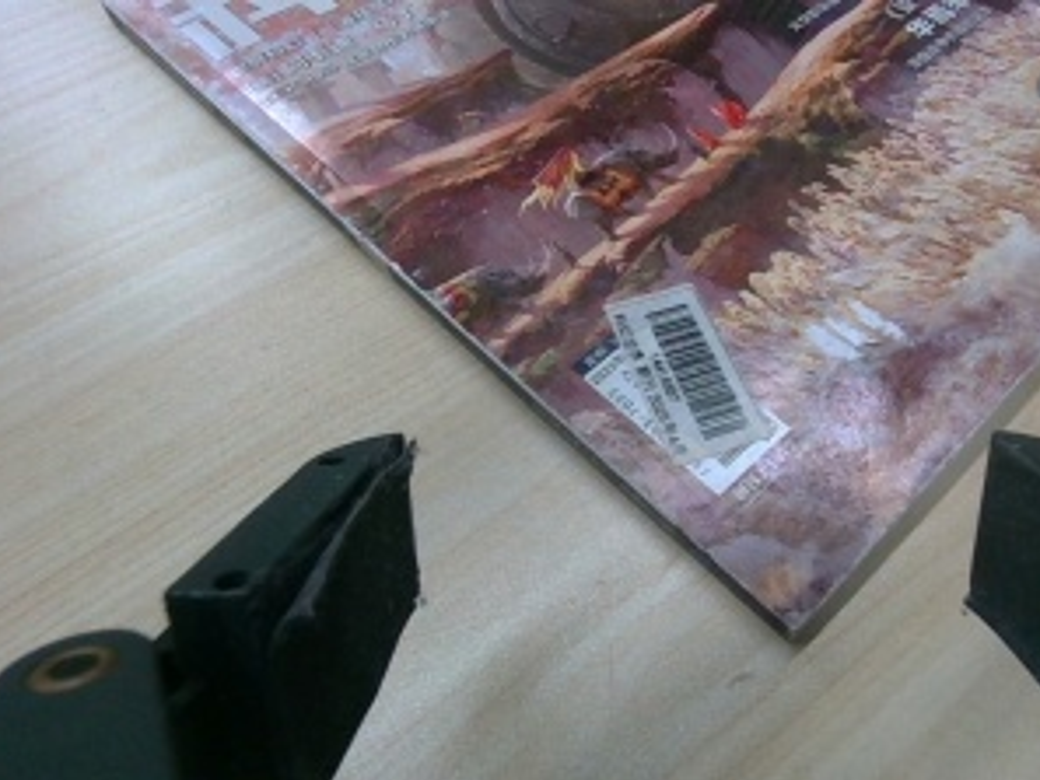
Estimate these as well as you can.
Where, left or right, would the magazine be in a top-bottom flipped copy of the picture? right
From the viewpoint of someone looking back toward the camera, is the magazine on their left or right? left
